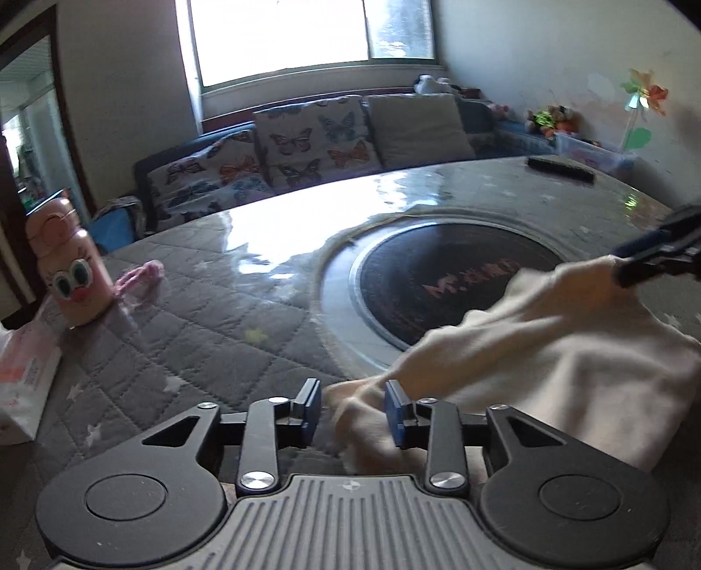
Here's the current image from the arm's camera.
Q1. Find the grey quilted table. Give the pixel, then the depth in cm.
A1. <197, 333>, 27.1 cm

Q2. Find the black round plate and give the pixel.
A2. <438, 280>

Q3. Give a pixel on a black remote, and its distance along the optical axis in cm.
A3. <561, 169>, 55.4 cm

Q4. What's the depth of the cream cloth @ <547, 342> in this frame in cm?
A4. 17.5

